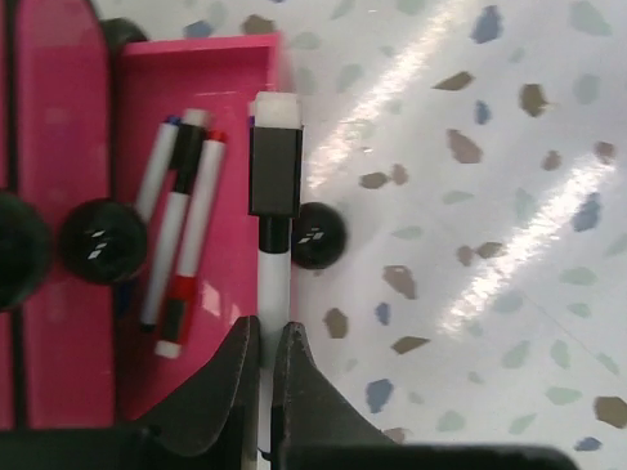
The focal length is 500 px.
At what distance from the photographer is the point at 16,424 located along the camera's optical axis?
0.14 m

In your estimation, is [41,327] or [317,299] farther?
[317,299]

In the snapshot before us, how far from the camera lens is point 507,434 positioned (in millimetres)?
249

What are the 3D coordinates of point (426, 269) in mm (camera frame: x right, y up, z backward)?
(56, -17, -252)

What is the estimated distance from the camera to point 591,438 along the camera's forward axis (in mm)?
244

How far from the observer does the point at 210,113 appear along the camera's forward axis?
0.24 metres

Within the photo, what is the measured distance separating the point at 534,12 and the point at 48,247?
23.9cm

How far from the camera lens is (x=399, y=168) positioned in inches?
9.94

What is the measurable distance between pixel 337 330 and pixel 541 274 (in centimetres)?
10.3

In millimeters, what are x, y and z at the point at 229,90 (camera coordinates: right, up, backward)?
(-40, 69, -243)

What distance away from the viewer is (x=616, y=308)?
0.796ft

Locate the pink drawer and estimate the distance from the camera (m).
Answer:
(216, 70), 0.231 m

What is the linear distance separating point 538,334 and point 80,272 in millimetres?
208

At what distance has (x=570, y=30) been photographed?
243 mm

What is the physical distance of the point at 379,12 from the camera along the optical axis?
252 mm

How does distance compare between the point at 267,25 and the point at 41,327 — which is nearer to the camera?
the point at 41,327

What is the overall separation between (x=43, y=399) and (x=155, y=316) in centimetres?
9.1

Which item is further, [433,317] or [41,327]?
[433,317]
